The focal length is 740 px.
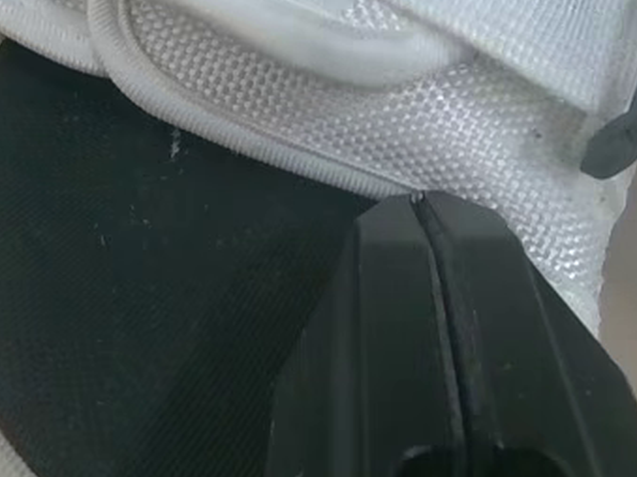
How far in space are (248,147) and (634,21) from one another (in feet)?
0.20

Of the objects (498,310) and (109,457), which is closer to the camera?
(498,310)

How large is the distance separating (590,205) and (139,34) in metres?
0.07

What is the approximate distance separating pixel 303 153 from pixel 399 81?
1.7 centimetres

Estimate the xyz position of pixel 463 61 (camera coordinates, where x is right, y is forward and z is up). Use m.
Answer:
(0.020, 0.098, 0.024)

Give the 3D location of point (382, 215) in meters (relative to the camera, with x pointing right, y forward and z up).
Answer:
(0.008, 0.089, 0.003)

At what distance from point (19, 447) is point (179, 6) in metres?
0.06

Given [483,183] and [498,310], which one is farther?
[483,183]

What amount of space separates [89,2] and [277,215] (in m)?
0.04

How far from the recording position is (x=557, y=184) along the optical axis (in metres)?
0.10

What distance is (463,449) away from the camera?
56 mm

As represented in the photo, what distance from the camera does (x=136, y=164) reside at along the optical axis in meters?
0.10

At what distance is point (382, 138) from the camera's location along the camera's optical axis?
0.10 m

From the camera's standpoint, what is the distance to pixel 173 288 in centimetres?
9.6

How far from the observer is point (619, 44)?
0.338 feet

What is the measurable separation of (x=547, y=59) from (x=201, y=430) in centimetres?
6.5

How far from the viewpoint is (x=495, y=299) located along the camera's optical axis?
0.07 meters

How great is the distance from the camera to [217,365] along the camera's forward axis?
0.09m

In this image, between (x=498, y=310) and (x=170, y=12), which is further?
(x=170, y=12)

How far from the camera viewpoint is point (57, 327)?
0.304 ft

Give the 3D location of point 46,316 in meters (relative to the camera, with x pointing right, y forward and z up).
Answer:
(-0.034, 0.093, -0.010)
